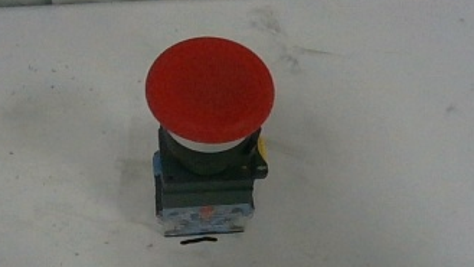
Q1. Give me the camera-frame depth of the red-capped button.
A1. about 0.170 m

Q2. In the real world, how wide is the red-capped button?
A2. about 0.038 m

